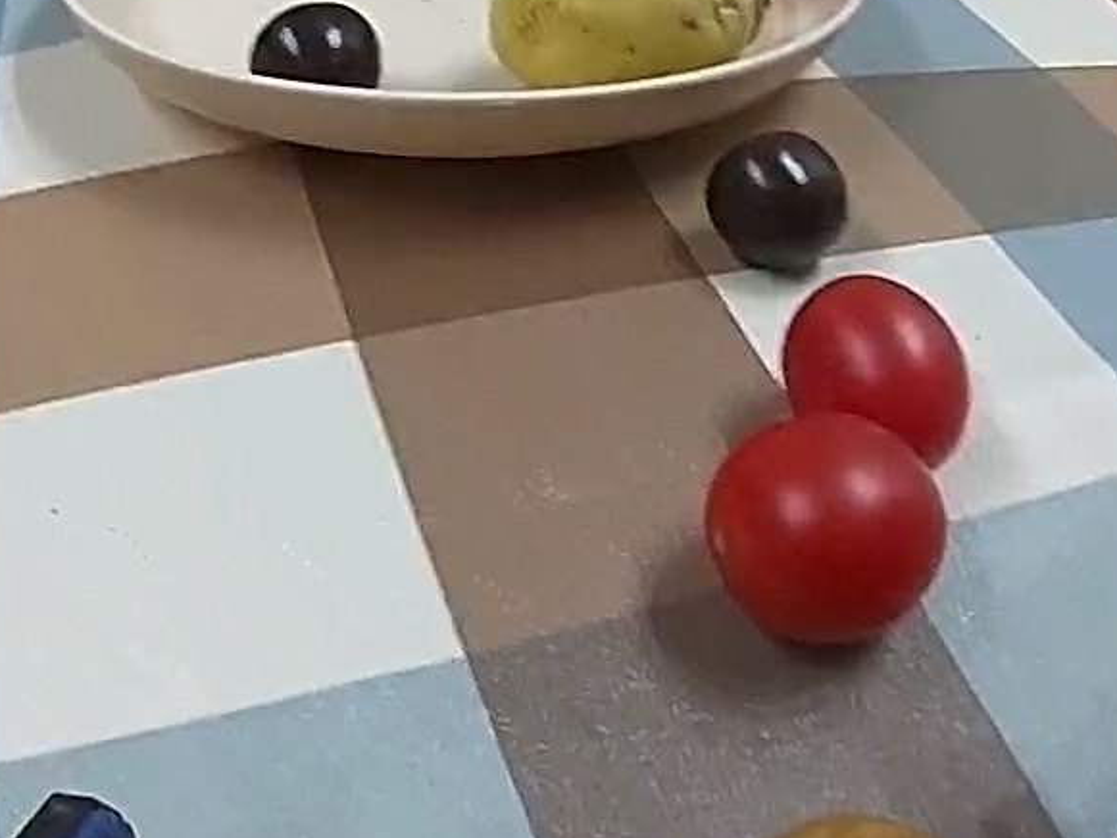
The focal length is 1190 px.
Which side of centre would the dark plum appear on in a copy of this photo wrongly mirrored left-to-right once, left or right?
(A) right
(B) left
B
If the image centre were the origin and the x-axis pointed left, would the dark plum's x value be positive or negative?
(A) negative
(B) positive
A
